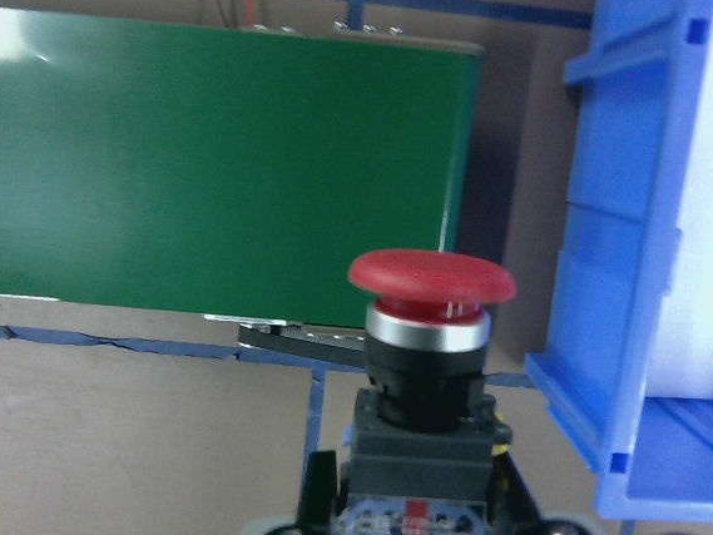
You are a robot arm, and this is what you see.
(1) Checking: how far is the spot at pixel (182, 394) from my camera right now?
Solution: about 408 millimetres
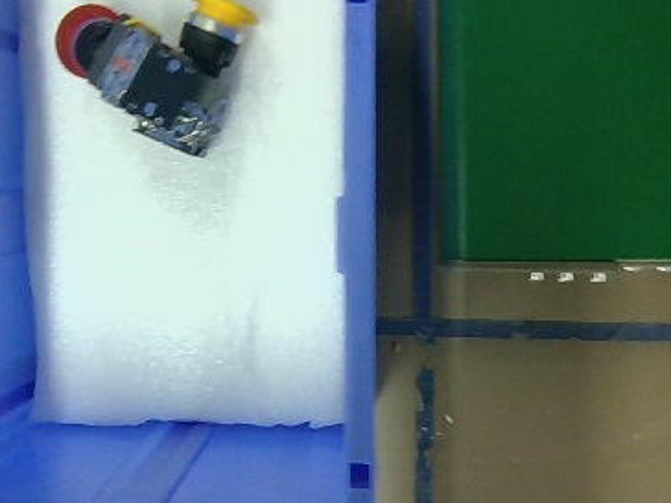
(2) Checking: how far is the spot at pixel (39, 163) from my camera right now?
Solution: about 443 millimetres
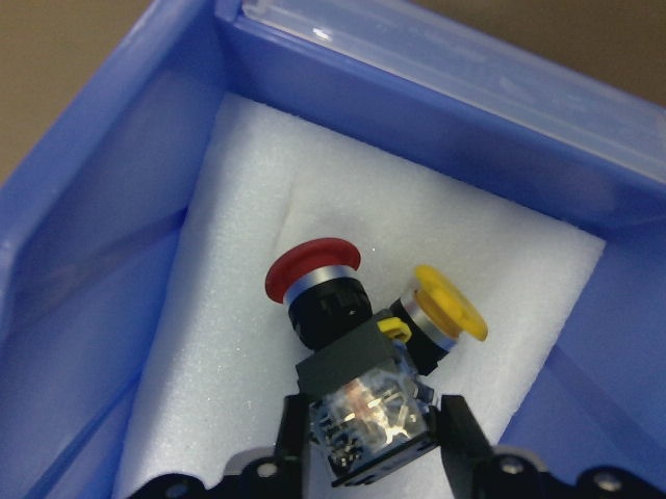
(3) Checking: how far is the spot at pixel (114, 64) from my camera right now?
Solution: about 124 millimetres
